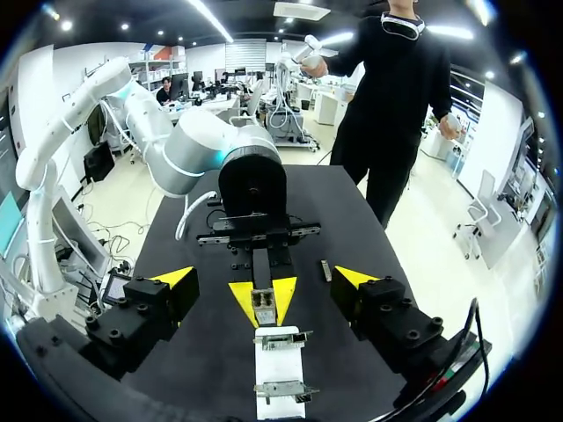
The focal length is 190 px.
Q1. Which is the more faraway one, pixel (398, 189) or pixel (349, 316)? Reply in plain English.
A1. Farther: pixel (398, 189)

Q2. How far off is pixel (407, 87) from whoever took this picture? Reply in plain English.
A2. The depth is 0.453 m.

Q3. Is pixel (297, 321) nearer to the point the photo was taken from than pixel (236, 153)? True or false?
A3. false

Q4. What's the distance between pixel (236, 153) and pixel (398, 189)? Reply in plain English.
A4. ~0.914 m

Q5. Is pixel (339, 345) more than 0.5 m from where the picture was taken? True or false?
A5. false

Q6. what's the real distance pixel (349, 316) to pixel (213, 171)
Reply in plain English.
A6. ~0.673 m

